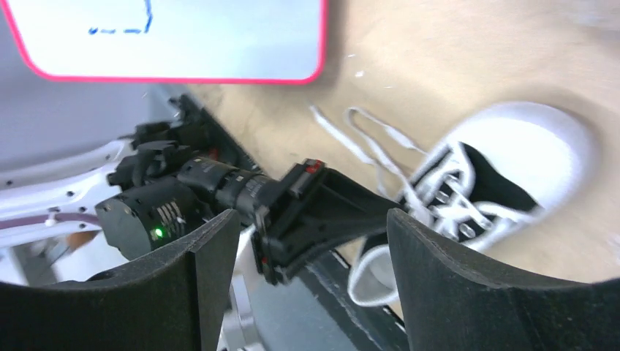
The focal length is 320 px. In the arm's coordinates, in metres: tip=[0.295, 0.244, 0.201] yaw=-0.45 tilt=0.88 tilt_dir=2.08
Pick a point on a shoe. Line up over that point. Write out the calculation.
Shoe: pixel (477, 193)
Going straight down, the gripper lands at: (454, 139)
Offset right in the image ≈ 0.027 m
Offset up in the image ≈ -0.037 m
Image right, in the arm's axes = (cos(yaw), sin(yaw)) = (cos(-0.45), sin(-0.45)) = (0.900, -0.435)
Image up, in the arm's axes = (-sin(yaw), cos(yaw)) = (0.435, 0.900)
Move = offset right · image right + offset up · image up = 0.027 · (0.900, -0.435) + (-0.037) · (0.435, 0.900) = (0.008, -0.045) m
Target = tip + move = (0.295, 0.244) + (0.008, -0.045) = (0.303, 0.199) m
Distance to move = √(0.008² + (-0.045)²) = 0.046 m
Already lined up (within 0.02 m)? 0.046 ≥ 0.02, so no
